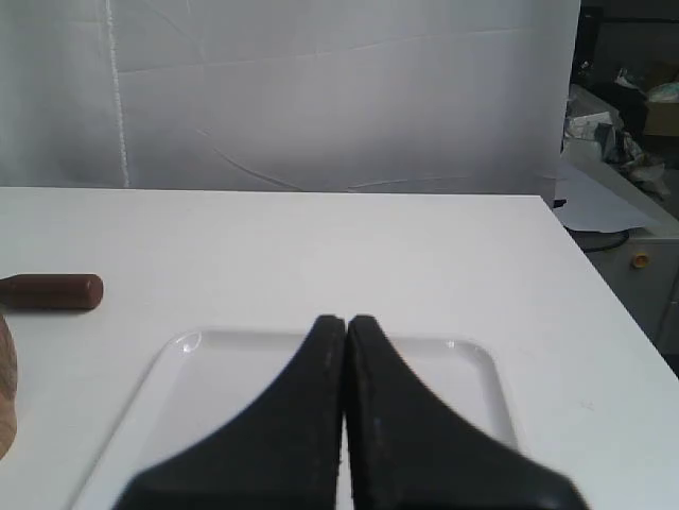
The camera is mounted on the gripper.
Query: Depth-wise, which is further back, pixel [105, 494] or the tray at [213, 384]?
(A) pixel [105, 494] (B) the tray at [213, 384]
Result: (B) the tray at [213, 384]
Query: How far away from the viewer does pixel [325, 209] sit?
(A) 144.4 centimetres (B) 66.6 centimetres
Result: (B) 66.6 centimetres
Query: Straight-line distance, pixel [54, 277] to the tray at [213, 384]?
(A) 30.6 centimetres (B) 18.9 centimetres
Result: (B) 18.9 centimetres
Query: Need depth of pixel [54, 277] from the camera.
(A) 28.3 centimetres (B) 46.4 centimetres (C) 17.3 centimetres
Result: (B) 46.4 centimetres
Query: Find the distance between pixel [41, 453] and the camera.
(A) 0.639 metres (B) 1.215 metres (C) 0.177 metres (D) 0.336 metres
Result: (D) 0.336 metres
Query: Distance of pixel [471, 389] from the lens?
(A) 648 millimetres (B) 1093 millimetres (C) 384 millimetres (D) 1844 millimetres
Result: (C) 384 millimetres
